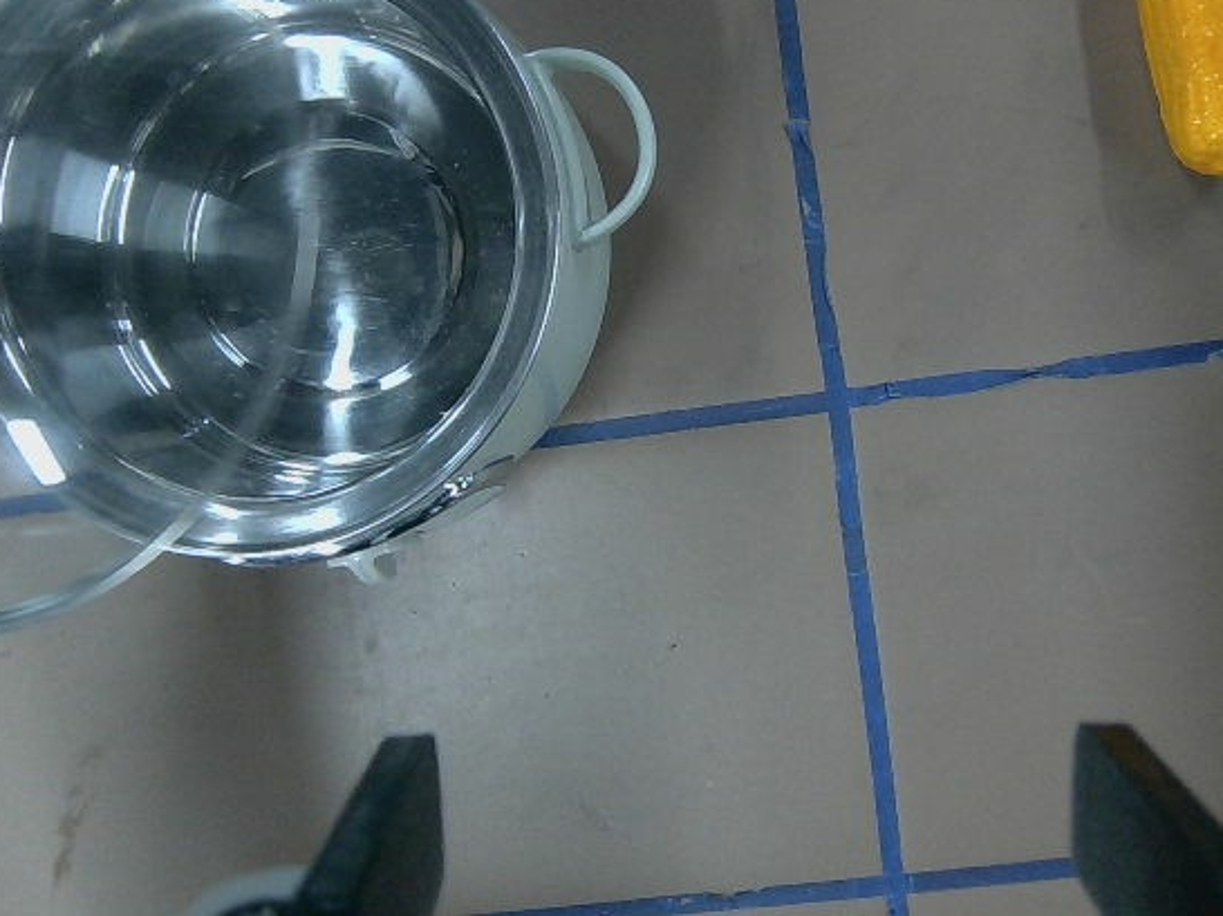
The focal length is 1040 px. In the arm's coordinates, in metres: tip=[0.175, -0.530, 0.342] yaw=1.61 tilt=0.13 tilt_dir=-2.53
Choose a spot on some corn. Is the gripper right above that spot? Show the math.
Corn: pixel (1208, 52)
Where the gripper would land: (752, 512)
Offset right in the picture ≈ 0.198 m
Offset up in the picture ≈ 0.198 m
Picture right, in the arm's axes = (cos(yaw), sin(yaw)) = (cos(1.61), sin(1.61)) = (-0.039, 0.999)
Picture up, in the arm's axes = (-sin(yaw), cos(yaw)) = (-0.999, -0.039)
Move = offset right · picture right + offset up · picture up = 0.198 · (-0.039, 0.999) + 0.198 · (-0.999, -0.039) = (-0.206, 0.190) m
New position = tip + move = (0.175, -0.530) + (-0.206, 0.190) = (-0.031, -0.340) m
Distance to move = √((-0.206)² + 0.190²) = 0.280 m
Lined up (within 0.02 m)? 0.280 ≥ 0.02, so no
